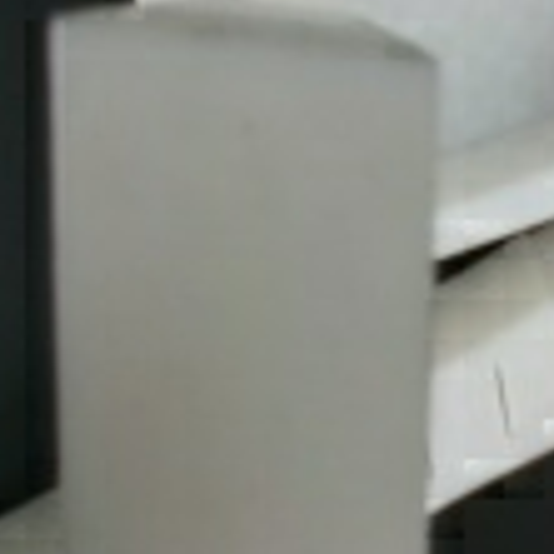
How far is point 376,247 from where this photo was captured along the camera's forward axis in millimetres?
66

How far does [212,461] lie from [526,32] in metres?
0.152

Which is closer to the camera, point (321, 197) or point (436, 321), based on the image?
point (321, 197)

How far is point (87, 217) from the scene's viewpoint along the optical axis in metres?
0.066

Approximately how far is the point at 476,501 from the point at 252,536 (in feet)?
0.556

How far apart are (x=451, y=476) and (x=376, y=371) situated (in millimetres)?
130

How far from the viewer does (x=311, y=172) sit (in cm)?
6.5

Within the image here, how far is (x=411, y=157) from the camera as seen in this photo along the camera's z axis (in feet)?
0.211

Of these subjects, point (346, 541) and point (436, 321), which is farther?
point (436, 321)

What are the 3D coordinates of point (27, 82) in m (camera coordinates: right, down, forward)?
(-0.063, -0.028, 0.215)

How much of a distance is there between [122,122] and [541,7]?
0.156 meters

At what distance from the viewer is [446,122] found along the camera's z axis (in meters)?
0.203

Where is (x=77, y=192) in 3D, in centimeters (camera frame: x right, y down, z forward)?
(-1.6, -0.4, 6.6)

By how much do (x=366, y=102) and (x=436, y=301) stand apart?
0.135 meters

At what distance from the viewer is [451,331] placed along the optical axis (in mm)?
189

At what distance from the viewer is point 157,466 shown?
7.0cm

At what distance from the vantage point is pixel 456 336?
188 millimetres

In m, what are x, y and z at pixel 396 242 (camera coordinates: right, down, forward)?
(0.010, -0.002, 0.065)

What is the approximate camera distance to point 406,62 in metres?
0.064

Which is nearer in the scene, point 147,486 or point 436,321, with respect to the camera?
point 147,486
